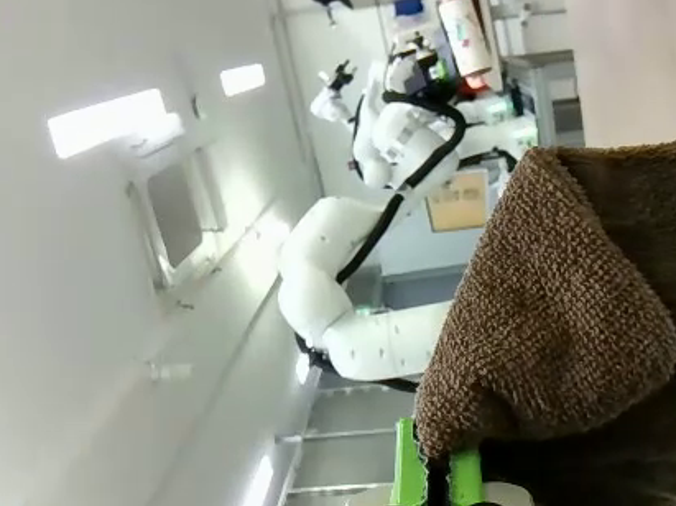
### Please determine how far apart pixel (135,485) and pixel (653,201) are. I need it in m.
2.6 m

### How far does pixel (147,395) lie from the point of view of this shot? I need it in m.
2.6 m

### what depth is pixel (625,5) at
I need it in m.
0.6 m

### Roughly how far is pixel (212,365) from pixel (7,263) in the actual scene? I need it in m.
1.6 m

